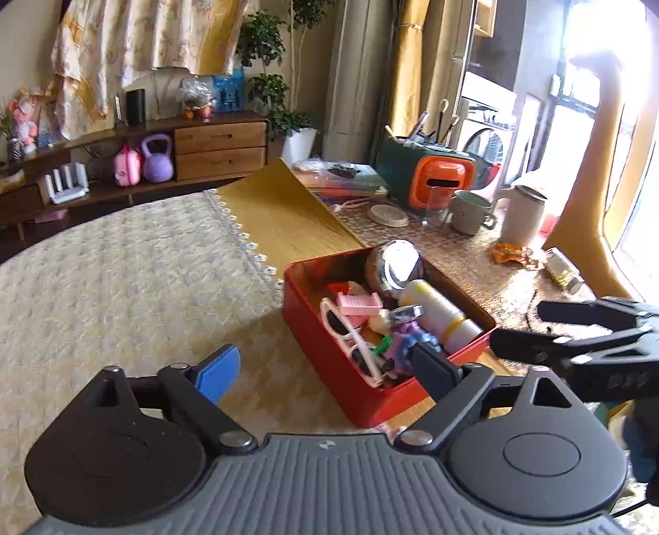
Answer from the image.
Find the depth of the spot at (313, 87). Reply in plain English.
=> 163.0 cm.
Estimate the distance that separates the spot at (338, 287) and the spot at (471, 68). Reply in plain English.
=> ~190.3 cm
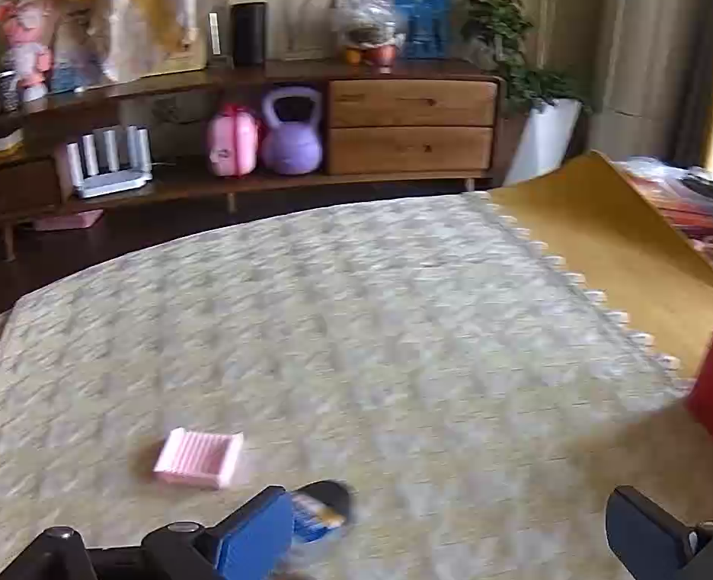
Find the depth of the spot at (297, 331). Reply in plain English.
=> 44.0 cm.
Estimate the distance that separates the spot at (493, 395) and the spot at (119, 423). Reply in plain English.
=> ~25.5 cm
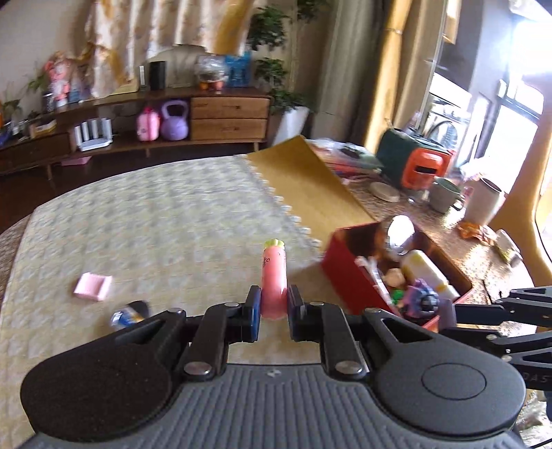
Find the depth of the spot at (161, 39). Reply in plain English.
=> 121.6 cm.
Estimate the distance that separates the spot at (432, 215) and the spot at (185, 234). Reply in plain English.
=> ~58.0 cm
